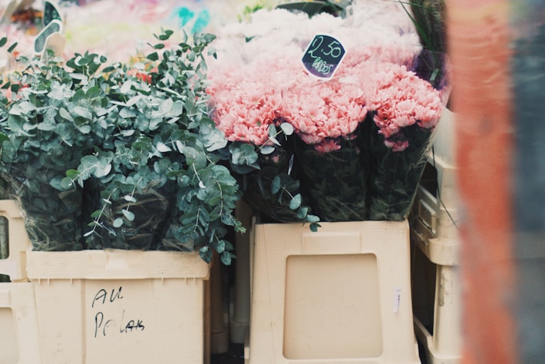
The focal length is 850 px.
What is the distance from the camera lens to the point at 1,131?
236cm

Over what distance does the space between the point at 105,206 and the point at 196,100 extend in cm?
41

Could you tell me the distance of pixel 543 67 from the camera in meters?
0.98

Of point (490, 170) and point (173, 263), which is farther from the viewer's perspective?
point (173, 263)

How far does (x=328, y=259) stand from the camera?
2.61 m

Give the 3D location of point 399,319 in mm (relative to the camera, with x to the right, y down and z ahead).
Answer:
(386, 417, 2636)

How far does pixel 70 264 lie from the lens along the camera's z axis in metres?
2.49

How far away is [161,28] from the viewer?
2940 millimetres

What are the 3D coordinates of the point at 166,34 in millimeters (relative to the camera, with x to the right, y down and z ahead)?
(-327, -456, 2624)

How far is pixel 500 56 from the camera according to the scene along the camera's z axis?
986mm

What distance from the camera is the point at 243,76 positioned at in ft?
8.46

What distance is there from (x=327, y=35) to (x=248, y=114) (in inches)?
13.1

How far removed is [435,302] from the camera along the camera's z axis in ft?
9.10

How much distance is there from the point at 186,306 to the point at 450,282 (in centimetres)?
83

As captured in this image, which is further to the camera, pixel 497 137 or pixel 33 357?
pixel 33 357

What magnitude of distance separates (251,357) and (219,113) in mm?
775

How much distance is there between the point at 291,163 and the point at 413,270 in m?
0.81

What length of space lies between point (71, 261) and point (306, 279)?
0.71m

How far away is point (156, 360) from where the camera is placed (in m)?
2.60

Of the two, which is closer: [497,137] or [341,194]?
[497,137]

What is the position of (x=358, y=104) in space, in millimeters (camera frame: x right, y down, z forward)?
(242, -217, 2408)
